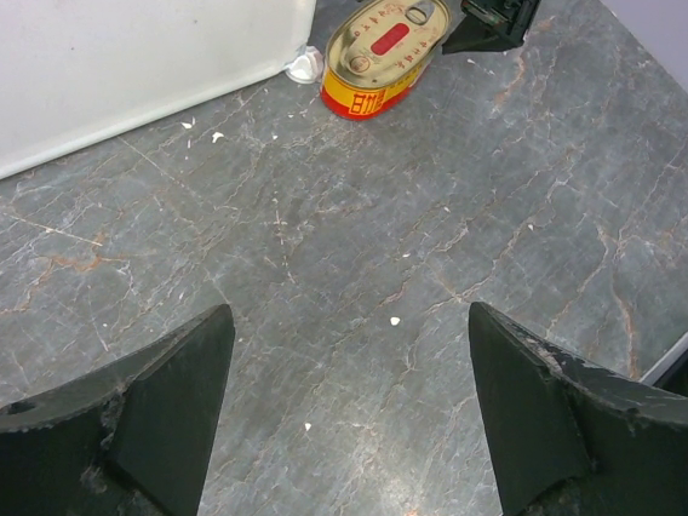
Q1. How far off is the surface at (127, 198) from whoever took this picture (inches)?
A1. 13.7

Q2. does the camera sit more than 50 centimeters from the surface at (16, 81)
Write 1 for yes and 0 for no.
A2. 0

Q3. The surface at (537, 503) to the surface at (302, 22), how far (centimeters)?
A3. 36.9

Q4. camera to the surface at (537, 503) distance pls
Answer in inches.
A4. 3.6

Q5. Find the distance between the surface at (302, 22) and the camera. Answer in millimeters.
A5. 368

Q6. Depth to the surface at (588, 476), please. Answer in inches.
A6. 2.8

